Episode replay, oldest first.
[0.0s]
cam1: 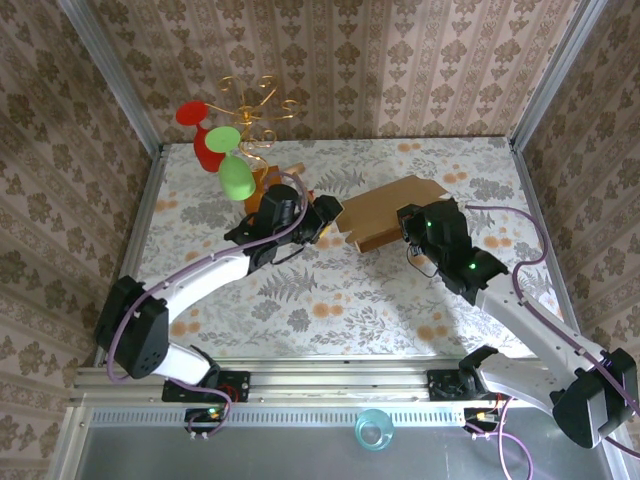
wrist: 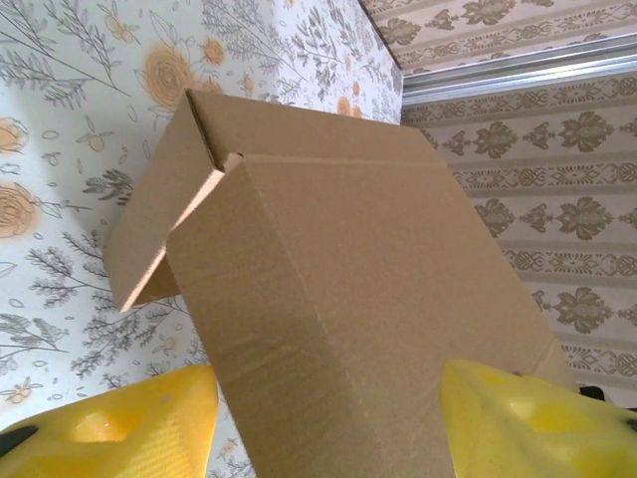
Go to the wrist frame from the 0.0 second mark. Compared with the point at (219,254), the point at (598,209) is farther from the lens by 458 mm.
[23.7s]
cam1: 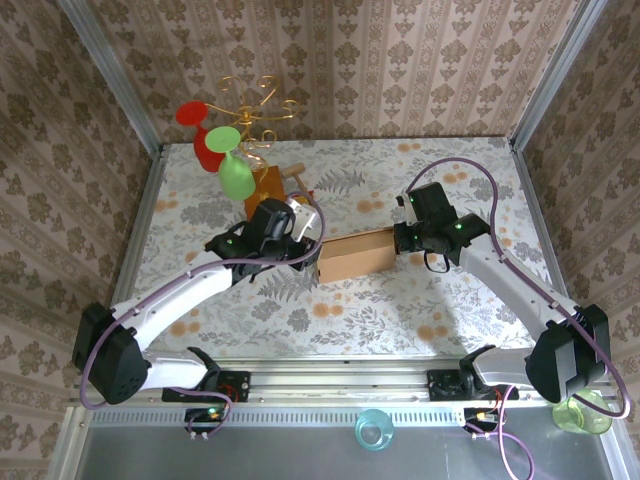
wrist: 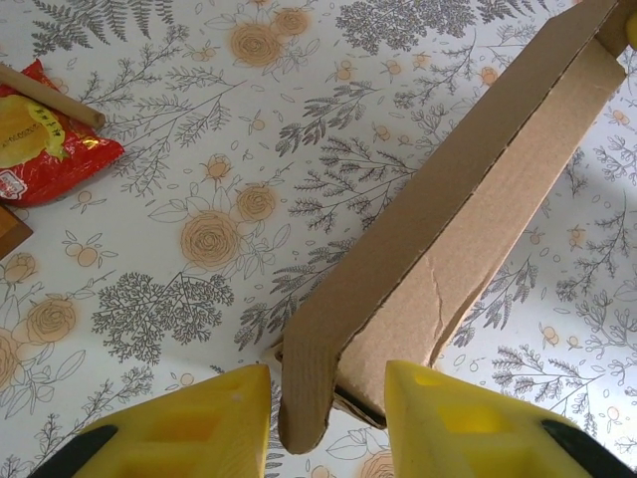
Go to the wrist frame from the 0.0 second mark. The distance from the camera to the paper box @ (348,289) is 138 mm.
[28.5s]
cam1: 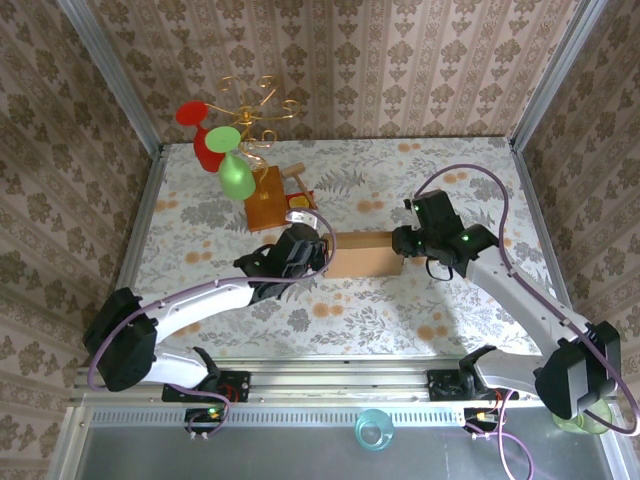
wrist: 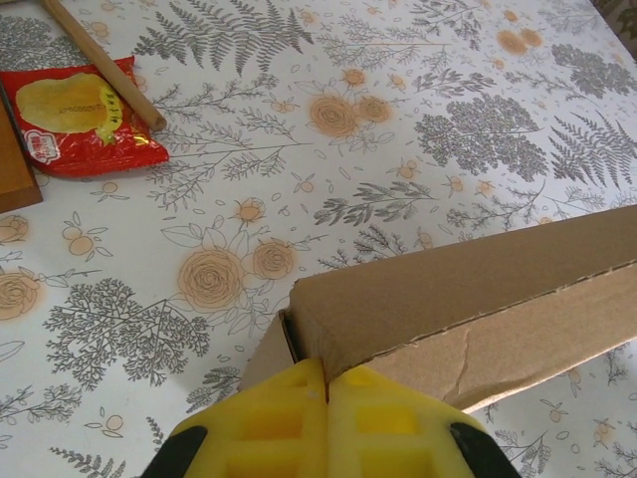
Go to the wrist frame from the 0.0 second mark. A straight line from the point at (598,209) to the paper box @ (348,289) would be 617 mm long.
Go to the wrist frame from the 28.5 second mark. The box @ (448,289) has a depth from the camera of 111 mm.
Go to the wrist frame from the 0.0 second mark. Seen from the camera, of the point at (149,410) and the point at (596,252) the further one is the point at (596,252).
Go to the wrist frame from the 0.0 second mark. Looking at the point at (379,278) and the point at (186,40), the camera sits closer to the point at (379,278).
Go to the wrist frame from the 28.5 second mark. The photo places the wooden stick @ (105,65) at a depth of 260 mm.
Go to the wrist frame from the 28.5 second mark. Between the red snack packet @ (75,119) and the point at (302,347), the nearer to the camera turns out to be the point at (302,347).
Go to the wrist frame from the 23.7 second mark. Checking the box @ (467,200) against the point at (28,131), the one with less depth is the box @ (467,200).
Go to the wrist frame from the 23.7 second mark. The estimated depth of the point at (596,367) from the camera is 286 mm.
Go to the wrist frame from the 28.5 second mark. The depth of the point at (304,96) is 328 mm.
